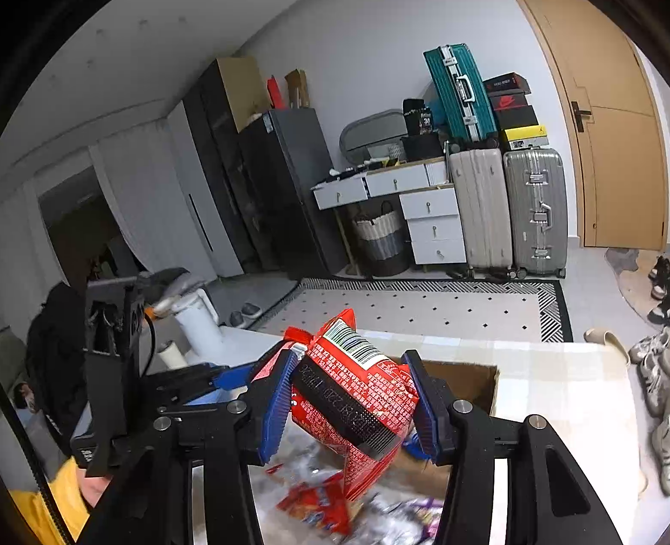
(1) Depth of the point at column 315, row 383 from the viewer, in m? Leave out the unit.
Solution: 0.097
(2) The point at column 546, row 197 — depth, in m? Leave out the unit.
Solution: 1.047
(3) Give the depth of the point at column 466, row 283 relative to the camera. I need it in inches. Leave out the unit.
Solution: 58.1
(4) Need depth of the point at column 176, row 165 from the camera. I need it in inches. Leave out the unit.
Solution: 111.3
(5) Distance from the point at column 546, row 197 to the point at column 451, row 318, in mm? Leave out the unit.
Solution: 880
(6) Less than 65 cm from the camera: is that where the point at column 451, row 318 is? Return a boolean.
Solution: false
